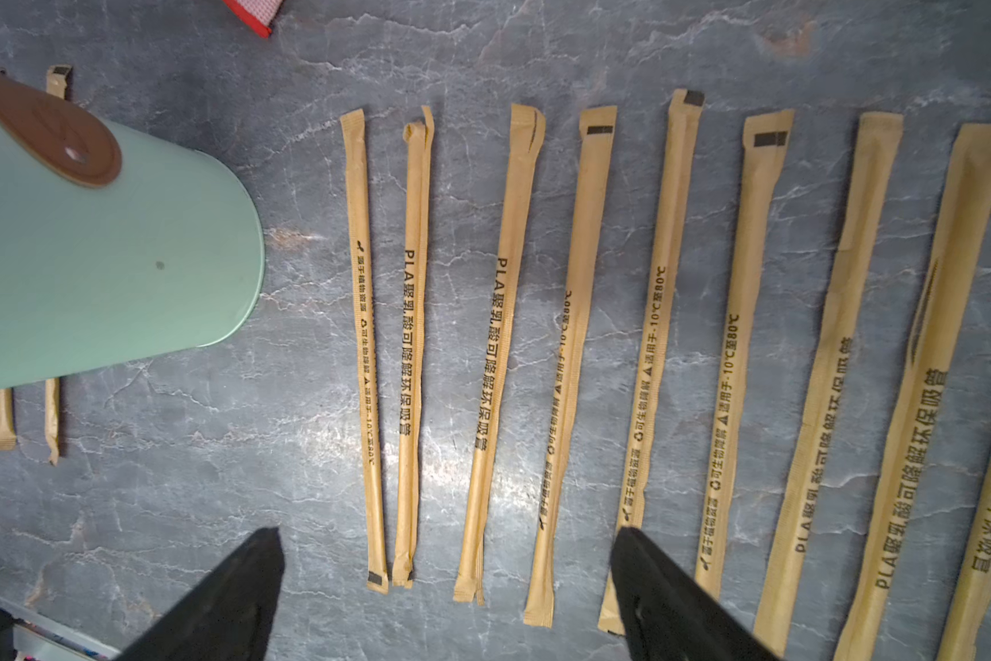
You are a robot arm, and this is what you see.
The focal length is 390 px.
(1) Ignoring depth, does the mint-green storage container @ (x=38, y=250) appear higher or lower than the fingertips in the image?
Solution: Higher.
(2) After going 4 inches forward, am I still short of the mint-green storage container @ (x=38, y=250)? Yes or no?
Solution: No.
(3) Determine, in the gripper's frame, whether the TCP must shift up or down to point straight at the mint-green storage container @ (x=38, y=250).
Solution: Up.
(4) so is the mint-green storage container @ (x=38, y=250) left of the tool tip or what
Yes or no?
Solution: Yes.
